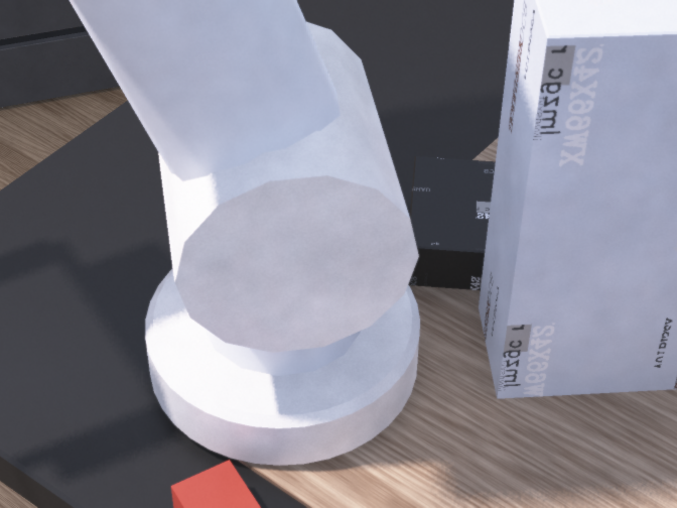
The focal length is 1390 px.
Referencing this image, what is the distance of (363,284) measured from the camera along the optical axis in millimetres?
578

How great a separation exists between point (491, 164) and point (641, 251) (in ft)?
0.526

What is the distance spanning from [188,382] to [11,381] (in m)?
0.104

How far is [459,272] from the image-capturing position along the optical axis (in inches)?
28.14

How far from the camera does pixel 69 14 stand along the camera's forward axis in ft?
7.251

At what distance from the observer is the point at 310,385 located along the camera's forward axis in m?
0.630

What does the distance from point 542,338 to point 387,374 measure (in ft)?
0.243

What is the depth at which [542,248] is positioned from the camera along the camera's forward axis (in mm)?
601

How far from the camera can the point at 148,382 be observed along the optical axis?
68.0 cm

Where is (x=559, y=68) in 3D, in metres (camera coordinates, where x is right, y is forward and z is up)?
(0.085, 0.533, 0.072)

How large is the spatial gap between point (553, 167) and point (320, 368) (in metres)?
0.148

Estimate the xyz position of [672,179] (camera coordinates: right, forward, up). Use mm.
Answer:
(140, 578, 31)

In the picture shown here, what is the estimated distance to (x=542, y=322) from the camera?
0.634 metres

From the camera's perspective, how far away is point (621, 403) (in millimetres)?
670

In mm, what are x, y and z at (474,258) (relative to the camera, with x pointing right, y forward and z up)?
(69, 707, -2)

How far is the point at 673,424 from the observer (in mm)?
661

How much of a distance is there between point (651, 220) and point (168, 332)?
0.747 feet
